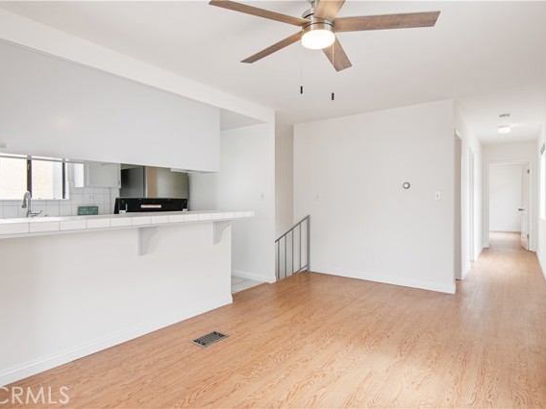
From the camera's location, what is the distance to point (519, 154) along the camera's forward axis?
7714mm

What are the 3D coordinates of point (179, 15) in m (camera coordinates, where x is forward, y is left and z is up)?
(2.30, 0.65, 1.32)

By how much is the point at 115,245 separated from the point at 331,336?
6.67ft

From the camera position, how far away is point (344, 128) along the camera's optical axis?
5.14 m

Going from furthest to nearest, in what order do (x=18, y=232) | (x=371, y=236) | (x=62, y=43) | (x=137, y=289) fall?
(x=371, y=236) → (x=137, y=289) → (x=62, y=43) → (x=18, y=232)

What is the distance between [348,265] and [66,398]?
3998mm

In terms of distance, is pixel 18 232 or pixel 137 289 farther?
pixel 137 289

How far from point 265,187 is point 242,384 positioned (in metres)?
3.01

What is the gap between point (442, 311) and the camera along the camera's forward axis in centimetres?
364

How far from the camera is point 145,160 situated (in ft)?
10.1

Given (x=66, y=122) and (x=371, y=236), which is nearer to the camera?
(x=66, y=122)

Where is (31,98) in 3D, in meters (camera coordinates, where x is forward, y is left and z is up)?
(2.33, 1.73, 0.76)

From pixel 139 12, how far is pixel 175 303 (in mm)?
2521

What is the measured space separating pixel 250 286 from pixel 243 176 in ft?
5.39

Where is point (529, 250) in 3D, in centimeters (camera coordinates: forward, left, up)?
(771, -586, -105)

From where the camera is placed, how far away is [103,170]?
13.4 feet

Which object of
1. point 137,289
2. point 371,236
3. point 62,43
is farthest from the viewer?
point 371,236

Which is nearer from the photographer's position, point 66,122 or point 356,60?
point 66,122

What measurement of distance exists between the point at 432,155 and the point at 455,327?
7.29ft

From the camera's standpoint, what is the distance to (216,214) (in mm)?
3294

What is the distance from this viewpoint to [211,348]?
8.84 ft

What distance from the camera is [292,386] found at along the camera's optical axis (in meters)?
2.17

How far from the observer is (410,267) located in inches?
181
